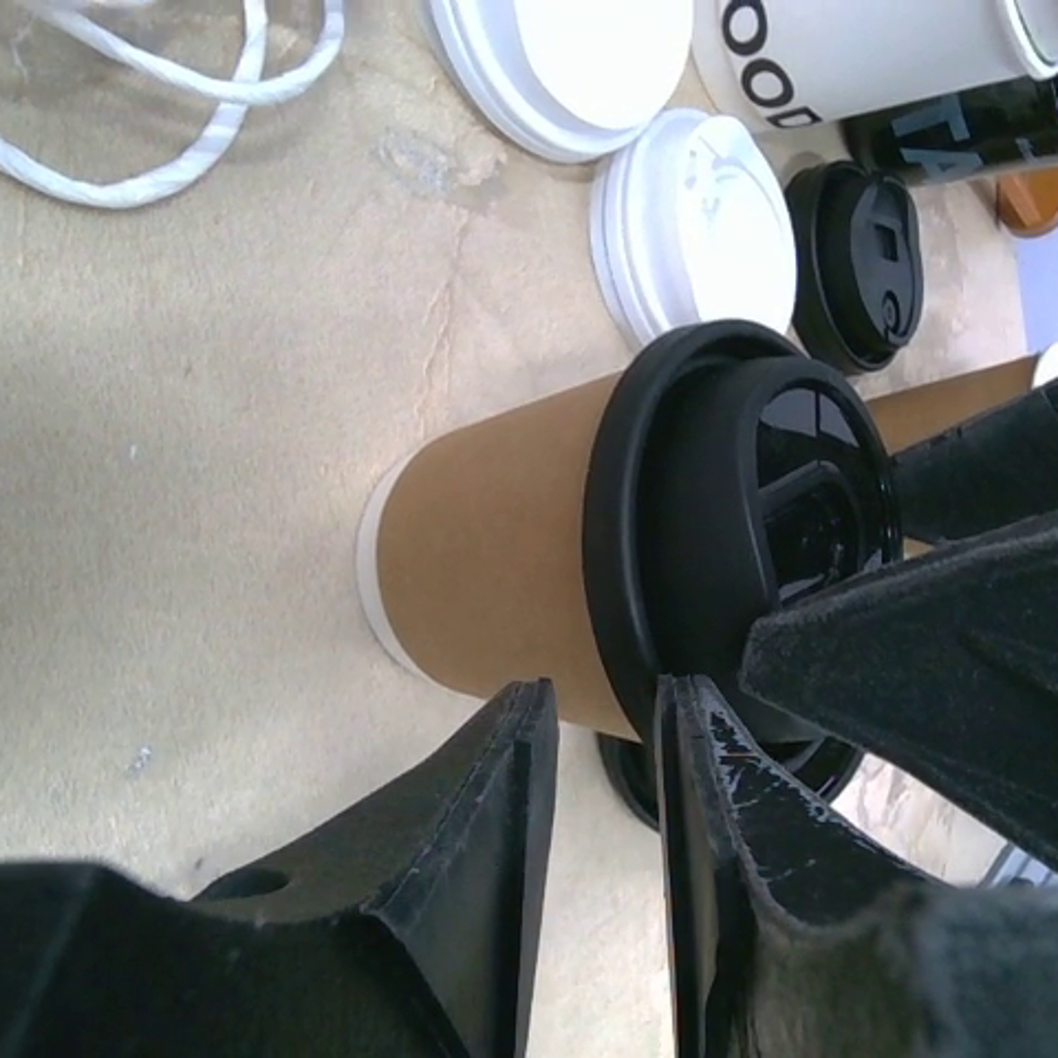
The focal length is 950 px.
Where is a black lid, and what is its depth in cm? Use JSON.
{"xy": [849, 203], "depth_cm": 37.1}
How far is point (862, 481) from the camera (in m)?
0.19
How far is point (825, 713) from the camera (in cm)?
14.2
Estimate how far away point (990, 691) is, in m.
0.13
